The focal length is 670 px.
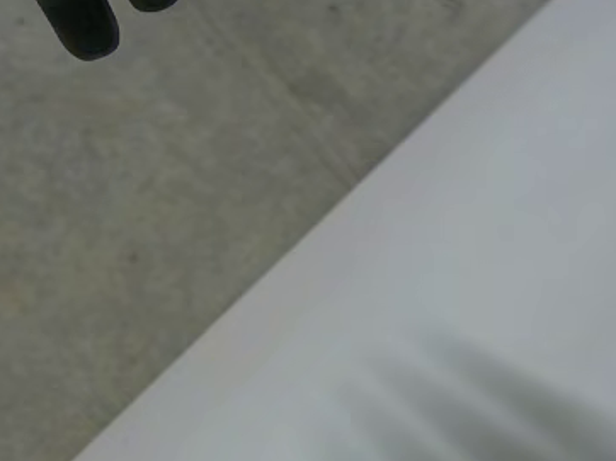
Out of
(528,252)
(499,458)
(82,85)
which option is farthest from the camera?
(82,85)

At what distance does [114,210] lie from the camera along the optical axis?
0.63m

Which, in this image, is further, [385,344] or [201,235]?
[201,235]

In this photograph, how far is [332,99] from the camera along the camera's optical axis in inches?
26.61

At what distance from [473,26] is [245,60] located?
10.11 inches

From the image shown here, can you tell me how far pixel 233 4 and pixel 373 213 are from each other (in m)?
0.24

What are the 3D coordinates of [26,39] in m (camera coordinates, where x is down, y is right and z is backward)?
(-0.166, -0.244, -0.588)

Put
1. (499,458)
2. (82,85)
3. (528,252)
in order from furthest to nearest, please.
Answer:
(82,85) → (528,252) → (499,458)

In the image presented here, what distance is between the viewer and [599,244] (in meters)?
0.33

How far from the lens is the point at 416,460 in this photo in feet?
1.00

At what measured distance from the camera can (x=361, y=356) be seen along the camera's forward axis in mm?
409

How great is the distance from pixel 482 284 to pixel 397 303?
2.76 inches

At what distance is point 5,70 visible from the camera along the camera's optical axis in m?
0.59

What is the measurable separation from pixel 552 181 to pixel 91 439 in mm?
484

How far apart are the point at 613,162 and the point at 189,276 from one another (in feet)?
1.36

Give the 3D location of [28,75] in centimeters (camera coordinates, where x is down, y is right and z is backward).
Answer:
(-13.6, -24.3, -59.2)

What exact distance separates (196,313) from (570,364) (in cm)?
44.0

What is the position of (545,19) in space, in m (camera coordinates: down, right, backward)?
(-0.225, 0.252, -0.685)

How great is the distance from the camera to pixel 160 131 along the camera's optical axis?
630mm

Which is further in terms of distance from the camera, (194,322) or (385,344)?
(194,322)

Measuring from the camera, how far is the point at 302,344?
0.48 metres

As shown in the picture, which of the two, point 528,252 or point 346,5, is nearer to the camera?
point 528,252

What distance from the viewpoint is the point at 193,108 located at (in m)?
0.64
